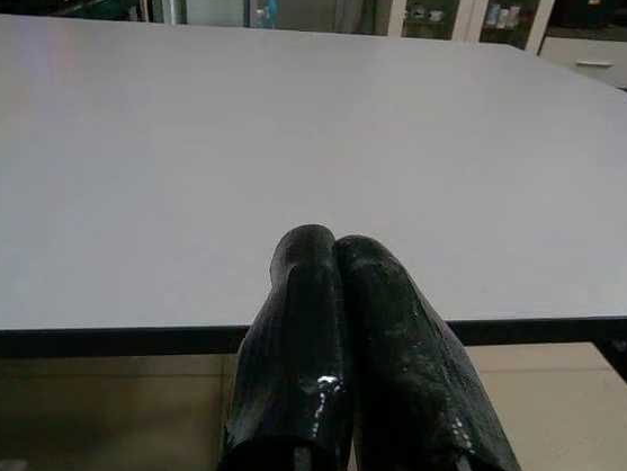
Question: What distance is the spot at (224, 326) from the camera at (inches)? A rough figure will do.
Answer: 7 inches.

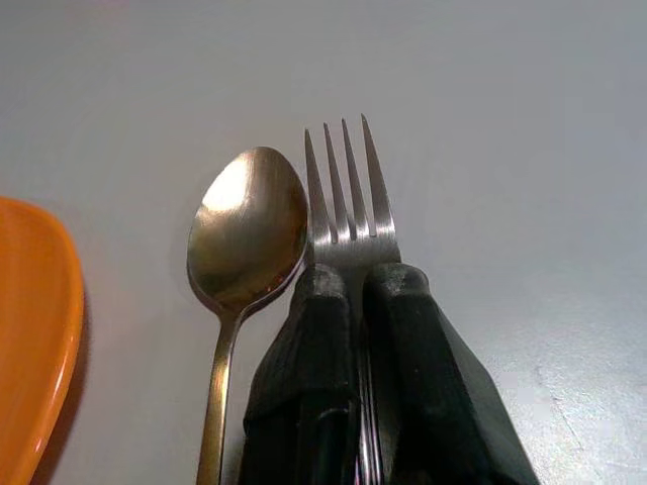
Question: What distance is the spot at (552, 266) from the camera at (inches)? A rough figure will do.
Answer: 4 inches.

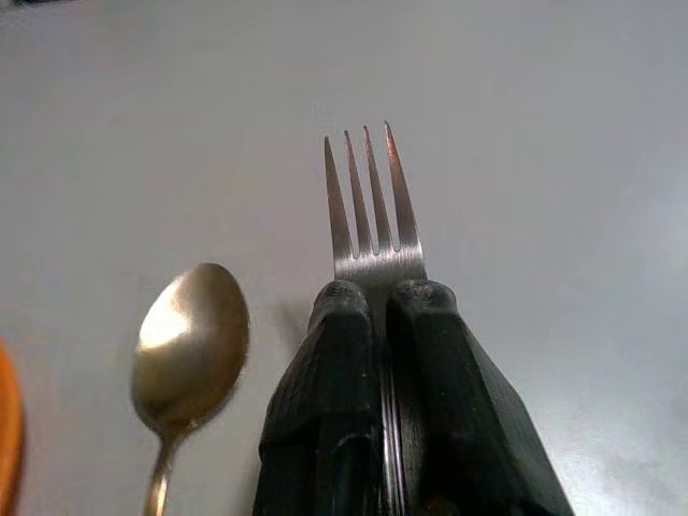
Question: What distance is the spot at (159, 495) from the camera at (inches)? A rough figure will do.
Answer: 5 inches.

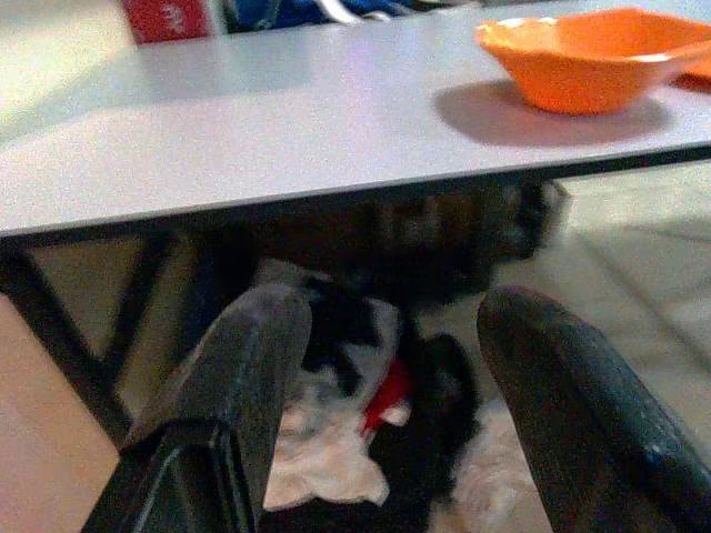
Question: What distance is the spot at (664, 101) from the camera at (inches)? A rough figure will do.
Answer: 15 inches.

